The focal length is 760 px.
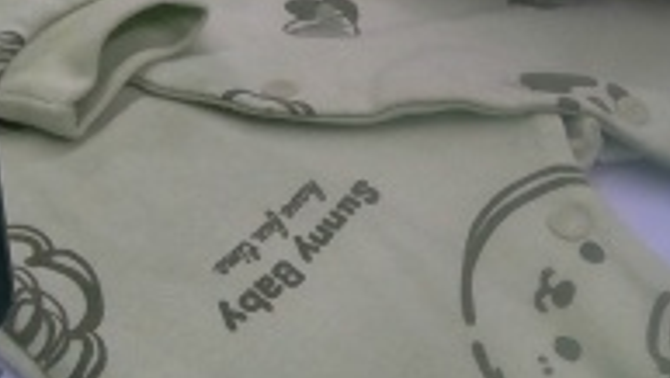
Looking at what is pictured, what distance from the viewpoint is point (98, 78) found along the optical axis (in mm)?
180

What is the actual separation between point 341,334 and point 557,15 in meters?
0.146

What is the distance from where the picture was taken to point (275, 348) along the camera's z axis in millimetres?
146

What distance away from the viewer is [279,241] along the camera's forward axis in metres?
0.164

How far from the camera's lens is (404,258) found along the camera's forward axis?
0.548 feet

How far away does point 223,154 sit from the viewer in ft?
0.584

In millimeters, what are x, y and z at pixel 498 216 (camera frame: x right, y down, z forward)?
(37, 6, 177)

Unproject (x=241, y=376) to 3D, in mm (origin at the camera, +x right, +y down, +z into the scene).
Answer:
(-18, 34, 141)

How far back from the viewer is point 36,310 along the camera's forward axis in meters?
0.141

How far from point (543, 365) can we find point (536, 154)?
0.055 metres

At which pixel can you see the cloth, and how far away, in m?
(328,299), 0.156 m

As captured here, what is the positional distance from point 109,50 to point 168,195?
0.044 metres

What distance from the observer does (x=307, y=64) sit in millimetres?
205

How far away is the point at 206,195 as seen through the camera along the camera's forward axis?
0.169 metres

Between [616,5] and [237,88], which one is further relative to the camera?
[616,5]

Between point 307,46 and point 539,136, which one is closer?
point 539,136

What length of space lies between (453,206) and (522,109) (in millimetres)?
34

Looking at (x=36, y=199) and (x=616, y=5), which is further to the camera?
(x=616, y=5)
